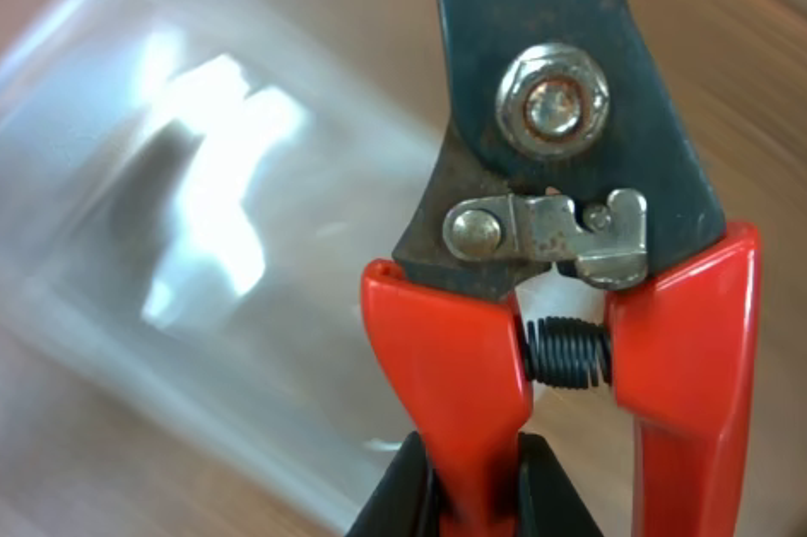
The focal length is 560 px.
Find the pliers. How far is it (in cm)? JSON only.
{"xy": [570, 188], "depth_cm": 7.3}
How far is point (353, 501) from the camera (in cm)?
35.5
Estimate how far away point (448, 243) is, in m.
0.077
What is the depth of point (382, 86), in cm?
39.7
